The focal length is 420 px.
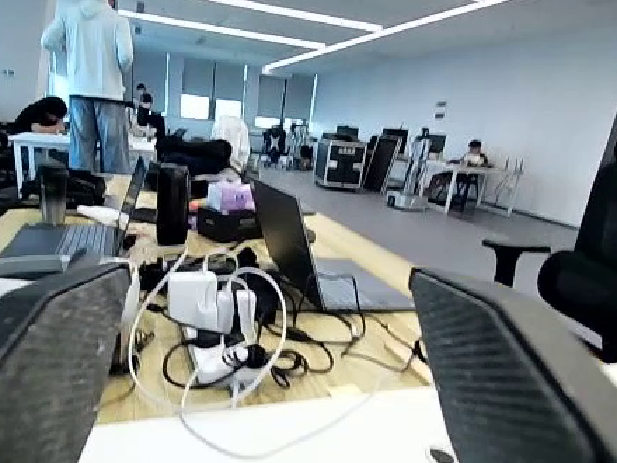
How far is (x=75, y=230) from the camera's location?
117.1cm

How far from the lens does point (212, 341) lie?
0.618m

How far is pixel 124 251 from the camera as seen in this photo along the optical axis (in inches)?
41.84

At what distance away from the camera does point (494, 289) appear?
77 mm

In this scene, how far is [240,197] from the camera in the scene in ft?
4.201

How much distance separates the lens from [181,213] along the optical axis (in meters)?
1.150

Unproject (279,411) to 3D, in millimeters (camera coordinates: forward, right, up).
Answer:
(521, -36, -228)

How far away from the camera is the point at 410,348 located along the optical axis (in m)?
0.745

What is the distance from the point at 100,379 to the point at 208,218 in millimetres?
1217

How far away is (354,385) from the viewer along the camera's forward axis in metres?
0.618

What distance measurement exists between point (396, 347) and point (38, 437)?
73.2 centimetres

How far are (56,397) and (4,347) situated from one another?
1.4cm

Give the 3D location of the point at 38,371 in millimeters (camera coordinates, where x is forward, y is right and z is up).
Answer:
(60, -41, -21)

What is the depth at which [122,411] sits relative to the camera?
483mm

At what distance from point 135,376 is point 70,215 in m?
0.994

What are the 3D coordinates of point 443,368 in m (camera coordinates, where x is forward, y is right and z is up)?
(0.084, 0.026, -0.027)

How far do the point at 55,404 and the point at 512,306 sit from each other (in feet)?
0.246
